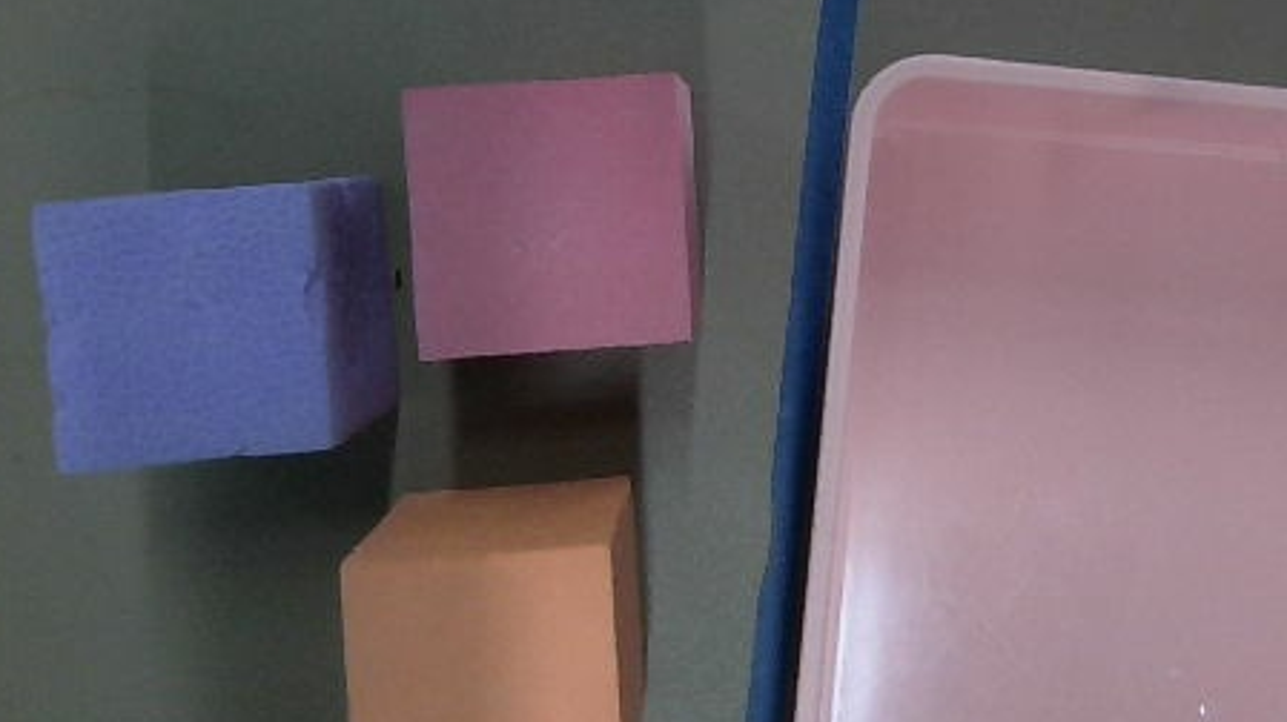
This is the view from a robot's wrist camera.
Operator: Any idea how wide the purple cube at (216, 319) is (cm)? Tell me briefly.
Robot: The purple cube at (216, 319) has a width of 7.6 cm.
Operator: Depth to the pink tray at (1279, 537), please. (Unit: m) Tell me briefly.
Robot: The pink tray at (1279, 537) sits 0.360 m from the camera.
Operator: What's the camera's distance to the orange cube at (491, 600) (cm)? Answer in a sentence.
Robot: From the viewpoint of this photo, the orange cube at (491, 600) is 29.2 cm away.
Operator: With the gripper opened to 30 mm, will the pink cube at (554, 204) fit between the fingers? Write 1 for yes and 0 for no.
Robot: 0
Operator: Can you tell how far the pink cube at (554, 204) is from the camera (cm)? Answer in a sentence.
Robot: Relative to the camera, the pink cube at (554, 204) sits at a depth of 28.9 cm.
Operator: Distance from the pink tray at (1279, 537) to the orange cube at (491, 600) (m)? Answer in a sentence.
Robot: A straight line from the orange cube at (491, 600) to the pink tray at (1279, 537) would be 0.208 m long.
